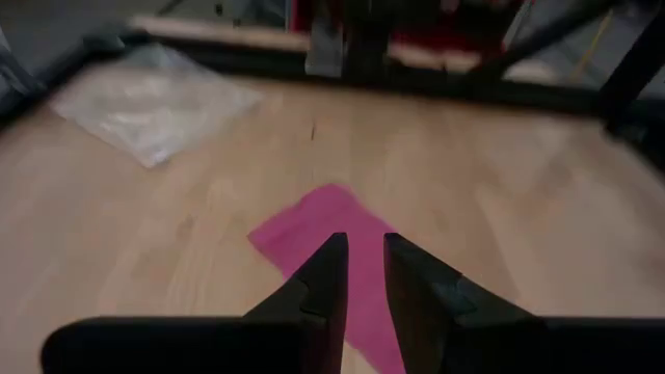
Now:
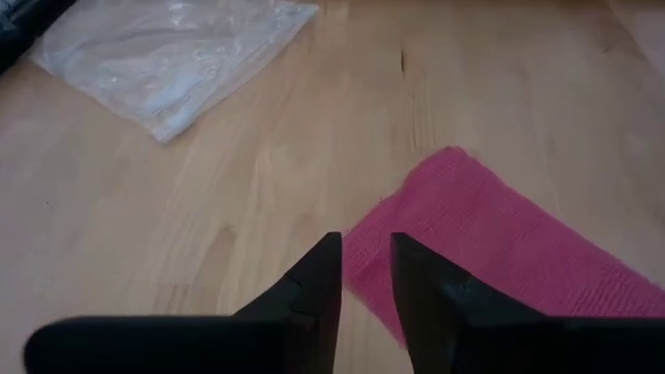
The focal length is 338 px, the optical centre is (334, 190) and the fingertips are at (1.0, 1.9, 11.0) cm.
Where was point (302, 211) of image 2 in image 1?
[236, 213]
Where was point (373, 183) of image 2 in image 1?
[282, 199]
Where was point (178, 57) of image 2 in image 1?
[161, 117]
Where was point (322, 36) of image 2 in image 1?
[263, 115]
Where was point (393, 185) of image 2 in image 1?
[294, 201]
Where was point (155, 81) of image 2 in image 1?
[144, 130]
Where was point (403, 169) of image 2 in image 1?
[301, 193]
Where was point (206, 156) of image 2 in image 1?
[177, 178]
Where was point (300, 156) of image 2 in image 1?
[237, 182]
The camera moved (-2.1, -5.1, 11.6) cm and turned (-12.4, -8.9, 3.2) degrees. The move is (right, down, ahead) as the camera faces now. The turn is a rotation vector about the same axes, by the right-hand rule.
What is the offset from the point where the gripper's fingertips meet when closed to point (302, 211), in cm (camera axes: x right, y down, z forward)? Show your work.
Match in image 1: (236, 213)
Lens distortion: small
Corrected for the turn = (236, 213) rotated by (12.4, 8.9, -3.2) degrees = (290, 144)
Shift in y = 144 - 211 = -67 px
Pixels from centre = 144 - 190 = -46 px
Depth = (focal length * move down - pixels from centre * move ahead) / shift = (338 * (-5.1) - (-46) * 11.6) / (-67) = (-1723.8 - (-533.6)) / (-67) = -1190.2 / (-67) = 17.8 cm
Right of the camera = (x - centre x) * depth / focal length = (302 - 334) * 17.8 / 338 = -1.7 cm
Down from the camera = (y - centre y) * depth / focal length = (211 - 190) * 17.8 / 338 = 1.1 cm
From the fingertips = (right, down, depth) - fingertips = (-1.7, 1.1, 17.8) - (1.0, 1.9, 11.0) = (-2.7, -0.8, 6.8) cm
Between the fingers? no
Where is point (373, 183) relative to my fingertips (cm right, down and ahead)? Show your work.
Match in image 1: (282, 199)
Lens distortion: small
Corrected for the turn = (282, 199) rotated by (12.4, 8.9, -3.2) degrees = (333, 127)
Shift in y = 127 - 183 = -56 px
Pixels from centre = 127 - 190 = -63 px
Depth = (focal length * move down - pixels from centre * move ahead) / shift = (338 * (-5.1) - (-63) * 11.6) / (-56) = (-1723.8 - (-730.8)) / (-56) = -993 / (-56) = 17.7 cm
Right of the camera = (x - centre x) * depth / focal length = (373 - 334) * 17.7 / 338 = 2.0 cm
Down from the camera = (y - centre y) * depth / focal length = (183 - 190) * 17.7 / 338 = -0.4 cm
From the fingertips = (right, down, depth) - fingertips = (2.0, -0.4, 17.7) - (1.0, 1.9, 11.0) = (1.0, -2.3, 6.7) cm
Between the fingers? no
